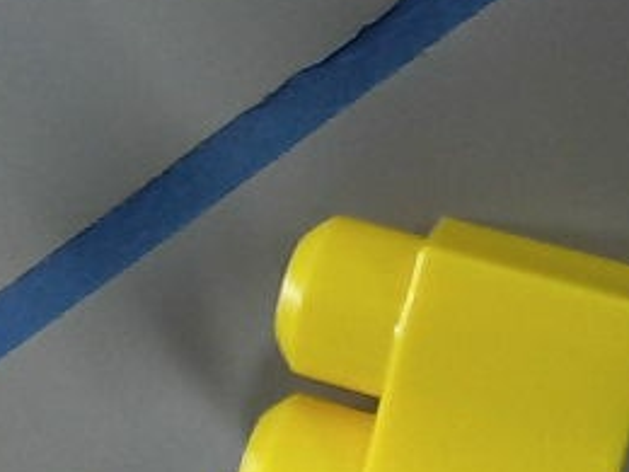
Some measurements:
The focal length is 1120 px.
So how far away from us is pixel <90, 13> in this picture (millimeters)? 198 mm.
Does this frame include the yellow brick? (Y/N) Y.
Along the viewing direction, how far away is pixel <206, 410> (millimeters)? 206 mm.
